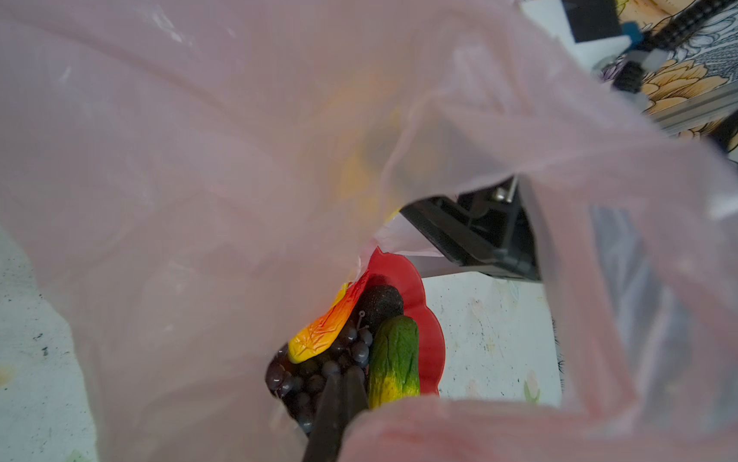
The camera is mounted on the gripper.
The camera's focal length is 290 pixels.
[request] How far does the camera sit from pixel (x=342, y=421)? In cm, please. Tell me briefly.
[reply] The camera depth at pixel (x=342, y=421) is 7.1 cm.
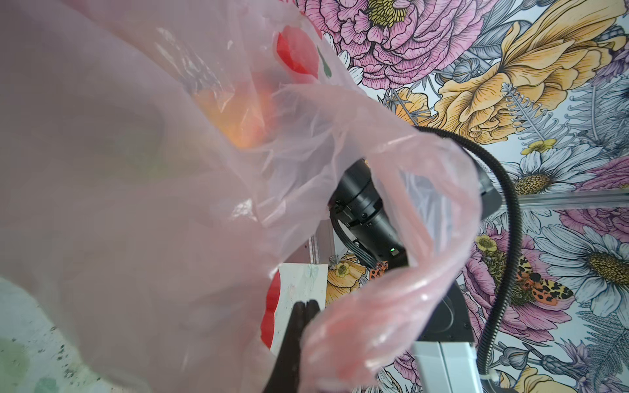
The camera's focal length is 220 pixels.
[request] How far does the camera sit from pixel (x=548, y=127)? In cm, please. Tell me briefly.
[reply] The camera depth at pixel (x=548, y=127) is 57.6 cm.
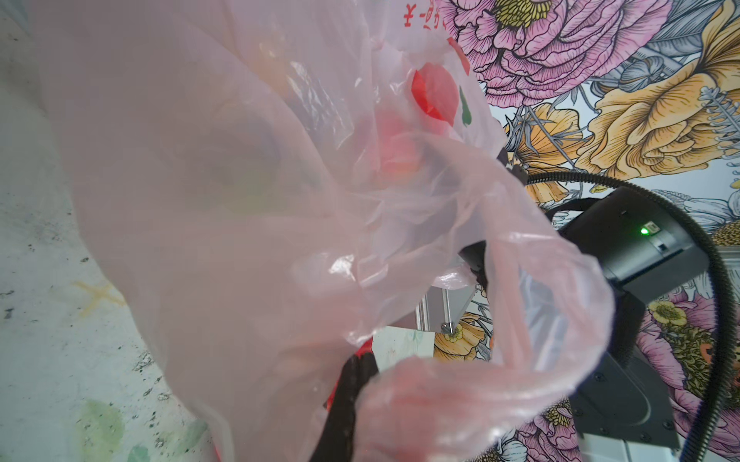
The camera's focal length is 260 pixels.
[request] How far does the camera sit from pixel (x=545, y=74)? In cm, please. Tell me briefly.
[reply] The camera depth at pixel (x=545, y=74) is 43.3 cm.
